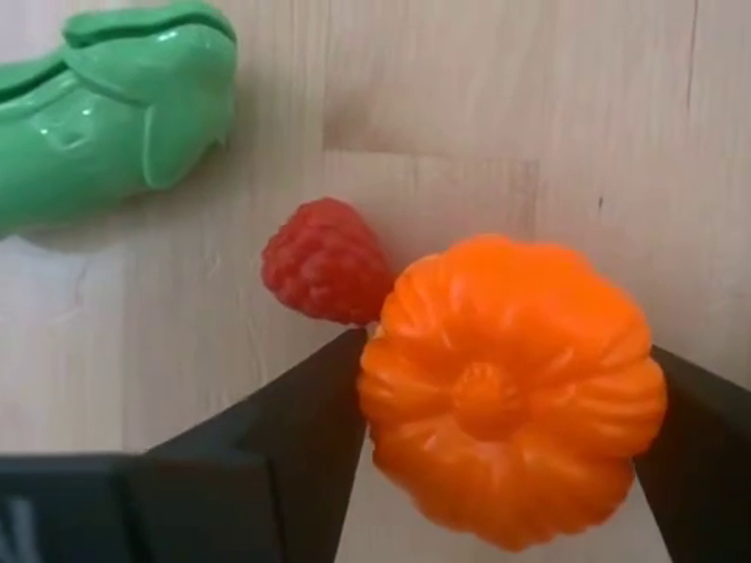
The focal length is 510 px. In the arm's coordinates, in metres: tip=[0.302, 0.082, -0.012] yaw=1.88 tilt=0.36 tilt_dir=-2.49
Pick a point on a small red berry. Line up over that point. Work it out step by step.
Small red berry: pixel (326, 260)
Spot straight below the gripper: (494, 362)
Error right in the picture: about -0.032 m
Error up in the picture: about 0.022 m
Picture right, in the arm's axes = (cos(yaw), sin(yaw)) = (cos(1.88), sin(1.88)) = (-0.304, 0.953)
Picture up, in the arm's axes = (-sin(yaw), cos(yaw)) = (-0.953, -0.304)
Move = error right * picture right + error up * picture up = -0.032 * (-0.304, 0.953) + 0.022 * (-0.953, -0.304) = (-0.011, -0.037) m
New position = tip + move = (0.302, 0.082) + (-0.011, -0.037) = (0.291, 0.045) m
Length of the move = sqrt((-0.011)^2 + (-0.037)^2) = 0.039 m
Lined up already (within 0.02 m)? 0.039 >= 0.02, so no
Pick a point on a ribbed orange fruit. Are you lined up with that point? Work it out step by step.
Ribbed orange fruit: pixel (512, 408)
Spot straight below the gripper: (494, 362)
Error right in the picture: about 0.004 m
Error up in the picture: about -0.001 m
Picture right, in the arm's axes = (cos(yaw), sin(yaw)) = (cos(1.88), sin(1.88)) = (-0.304, 0.953)
Picture up, in the arm's axes = (-sin(yaw), cos(yaw)) = (-0.953, -0.304)
Move = error right * picture right + error up * picture up = 0.004 * (-0.304, 0.953) + (-0.001) * (-0.953, -0.304) = (0.000, 0.004) m
New position = tip + move = (0.302, 0.082) + (0.000, 0.004) = (0.302, 0.086) m
Length of the move = sqrt(0.000^2 + 0.004^2) = 0.004 m
Lined up (within 0.02 m)? 0.004 < 0.02, so yes
